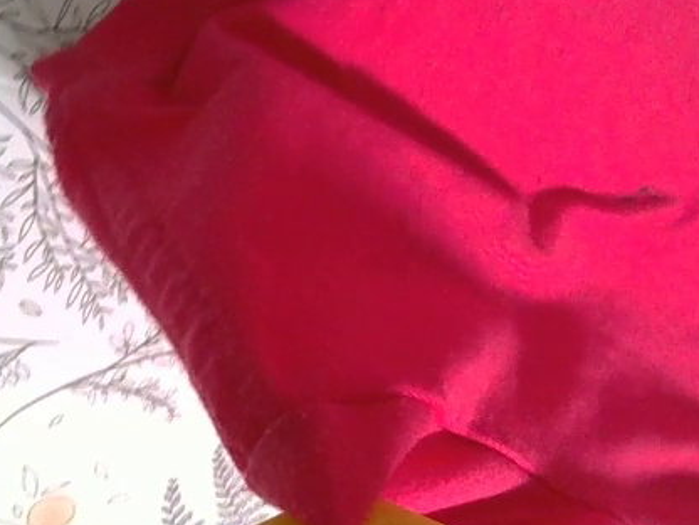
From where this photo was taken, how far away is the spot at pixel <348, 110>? 204 millimeters or so.
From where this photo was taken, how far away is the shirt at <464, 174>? 239 millimeters or so.
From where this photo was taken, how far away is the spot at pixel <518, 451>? 289 millimeters or so.
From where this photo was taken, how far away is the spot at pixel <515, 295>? 276 millimeters or so.
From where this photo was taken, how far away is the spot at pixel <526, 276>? 274 millimeters or so.
